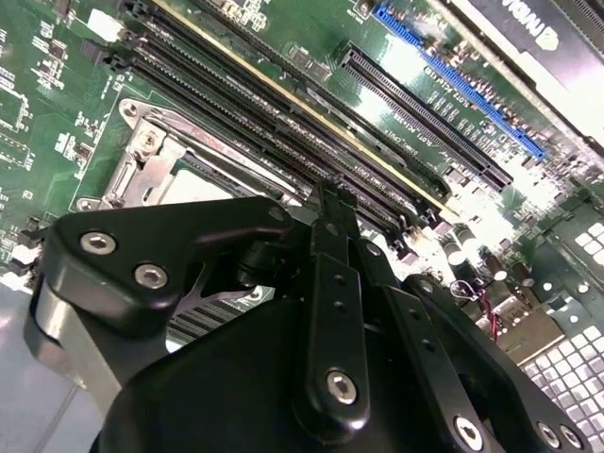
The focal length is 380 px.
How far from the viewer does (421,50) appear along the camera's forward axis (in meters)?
0.130

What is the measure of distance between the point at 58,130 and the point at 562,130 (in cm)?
18.0

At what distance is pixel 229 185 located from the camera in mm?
167

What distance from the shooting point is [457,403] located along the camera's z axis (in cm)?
7.1

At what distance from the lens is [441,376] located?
3.01 inches

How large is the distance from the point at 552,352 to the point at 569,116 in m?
0.134

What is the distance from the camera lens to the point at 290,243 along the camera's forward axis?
0.115 m

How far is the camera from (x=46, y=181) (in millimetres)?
172

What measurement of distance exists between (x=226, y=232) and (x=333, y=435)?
0.054 metres

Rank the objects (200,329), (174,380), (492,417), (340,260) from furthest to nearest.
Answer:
(200,329), (340,260), (492,417), (174,380)

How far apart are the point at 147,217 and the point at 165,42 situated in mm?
84

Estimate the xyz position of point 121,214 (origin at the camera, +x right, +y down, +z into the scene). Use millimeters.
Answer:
(-40, -2, 83)

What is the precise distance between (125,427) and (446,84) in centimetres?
15.1

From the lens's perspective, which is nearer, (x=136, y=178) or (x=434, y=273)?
(x=136, y=178)

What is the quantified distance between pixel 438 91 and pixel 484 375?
10.7 cm

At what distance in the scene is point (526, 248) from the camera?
18.8 cm

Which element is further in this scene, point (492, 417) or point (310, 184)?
point (310, 184)

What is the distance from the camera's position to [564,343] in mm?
168

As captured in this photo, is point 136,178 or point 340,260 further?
point 136,178

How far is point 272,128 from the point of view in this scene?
0.504ft

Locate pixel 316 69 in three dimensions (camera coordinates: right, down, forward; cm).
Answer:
(0.6, -6.0, 14.4)

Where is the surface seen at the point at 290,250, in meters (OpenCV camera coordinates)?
(-0.003, 0.008, 0.113)

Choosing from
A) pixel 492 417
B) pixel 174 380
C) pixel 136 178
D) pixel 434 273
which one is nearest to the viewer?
pixel 174 380
